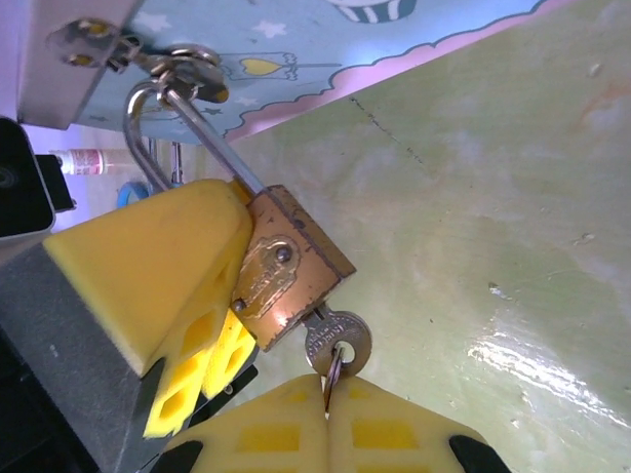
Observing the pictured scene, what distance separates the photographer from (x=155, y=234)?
8.1 centimetres

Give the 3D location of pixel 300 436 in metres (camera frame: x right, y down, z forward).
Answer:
(-0.003, 0.033, 0.065)

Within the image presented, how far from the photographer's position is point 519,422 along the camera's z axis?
0.347 ft

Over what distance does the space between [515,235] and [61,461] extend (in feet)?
0.427

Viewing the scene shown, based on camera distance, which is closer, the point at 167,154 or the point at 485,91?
the point at 485,91

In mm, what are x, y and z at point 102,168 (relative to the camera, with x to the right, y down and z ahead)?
(-245, -78, 457)

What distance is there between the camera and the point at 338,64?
0.112 m

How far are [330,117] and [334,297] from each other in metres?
0.070

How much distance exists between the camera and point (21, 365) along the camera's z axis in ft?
0.342

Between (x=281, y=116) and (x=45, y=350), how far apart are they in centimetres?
11.6

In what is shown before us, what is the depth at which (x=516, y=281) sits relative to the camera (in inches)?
4.01

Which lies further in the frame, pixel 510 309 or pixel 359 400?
pixel 510 309

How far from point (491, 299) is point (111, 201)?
0.445 metres

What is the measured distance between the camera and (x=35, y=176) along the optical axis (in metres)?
0.142

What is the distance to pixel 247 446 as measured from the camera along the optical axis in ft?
0.226

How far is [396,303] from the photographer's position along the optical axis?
135 mm

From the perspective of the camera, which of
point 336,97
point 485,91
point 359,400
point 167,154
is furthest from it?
point 167,154

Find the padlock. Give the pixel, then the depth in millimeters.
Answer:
(294,268), 82 millimeters
